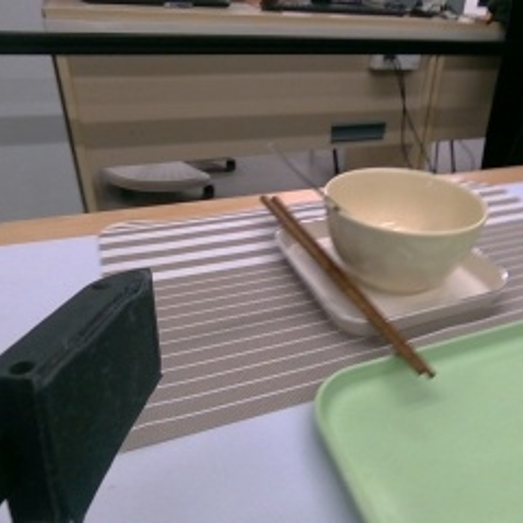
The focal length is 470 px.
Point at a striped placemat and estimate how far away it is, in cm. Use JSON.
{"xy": [256, 345], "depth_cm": 29.9}
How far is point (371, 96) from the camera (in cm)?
156.5
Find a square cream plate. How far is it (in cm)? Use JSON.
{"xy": [480, 273], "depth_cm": 37.6}
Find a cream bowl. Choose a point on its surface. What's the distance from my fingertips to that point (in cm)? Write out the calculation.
Where the fingertips would meet: pixel (356, 288), depth ≈ 11.2 cm
Cream bowl: pixel (408, 245), depth ≈ 30.4 cm
Forward = object depth - fingertip depth = 30.4 - 11.2 = 19.2 cm
Right of the fingertips ≈ 5.2 cm
Down from the fingertips ≈ -1.6 cm
Straight-line distance = √(forward² + right² + down²) = √(19.2² + 5.2² + (-1.6)²) = 20.0 cm
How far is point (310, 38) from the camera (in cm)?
111.4
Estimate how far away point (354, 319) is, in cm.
30.2
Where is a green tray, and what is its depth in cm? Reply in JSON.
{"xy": [482, 443], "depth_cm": 24.0}
